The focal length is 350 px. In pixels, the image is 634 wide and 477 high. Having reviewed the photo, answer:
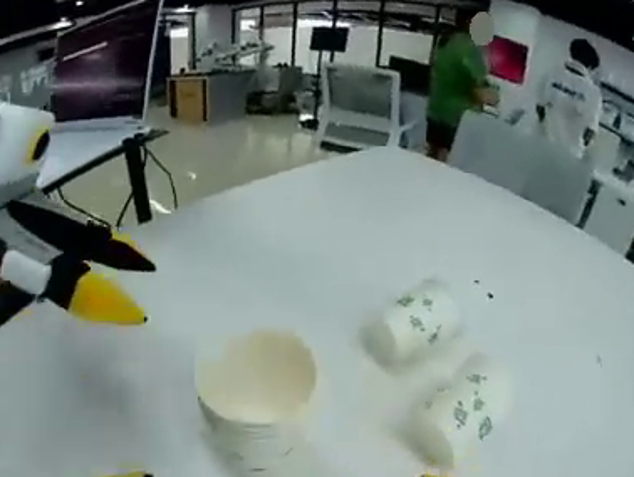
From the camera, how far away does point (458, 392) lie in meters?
0.245

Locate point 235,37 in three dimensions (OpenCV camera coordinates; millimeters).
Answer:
(-1260, -3541, 5293)

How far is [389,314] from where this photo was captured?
1.072ft

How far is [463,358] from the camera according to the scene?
1.164 ft

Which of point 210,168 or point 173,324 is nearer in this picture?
point 173,324

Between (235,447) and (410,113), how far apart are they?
4.169m

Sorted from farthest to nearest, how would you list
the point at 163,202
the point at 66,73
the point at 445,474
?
the point at 163,202, the point at 66,73, the point at 445,474

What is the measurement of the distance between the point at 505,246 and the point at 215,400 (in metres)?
0.616

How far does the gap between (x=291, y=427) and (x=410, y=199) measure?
63.4 cm

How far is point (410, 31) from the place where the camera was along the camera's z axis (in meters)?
4.636

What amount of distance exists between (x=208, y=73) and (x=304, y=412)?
200.02 inches

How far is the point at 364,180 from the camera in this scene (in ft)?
2.657

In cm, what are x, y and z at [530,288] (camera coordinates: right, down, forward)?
(35.4, 6.3, 50.2)

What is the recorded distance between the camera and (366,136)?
1.922 meters

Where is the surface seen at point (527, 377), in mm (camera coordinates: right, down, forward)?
(252, 146, 337)

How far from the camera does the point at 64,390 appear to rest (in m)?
0.260

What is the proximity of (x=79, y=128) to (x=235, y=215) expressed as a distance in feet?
1.223

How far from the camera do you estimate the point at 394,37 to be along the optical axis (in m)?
4.782

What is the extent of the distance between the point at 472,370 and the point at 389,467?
10.7 centimetres

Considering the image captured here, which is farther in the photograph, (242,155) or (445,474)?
(242,155)

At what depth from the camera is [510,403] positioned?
0.809 feet

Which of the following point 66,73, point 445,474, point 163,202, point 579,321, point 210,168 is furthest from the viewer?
point 210,168

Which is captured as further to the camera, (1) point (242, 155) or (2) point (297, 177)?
(1) point (242, 155)
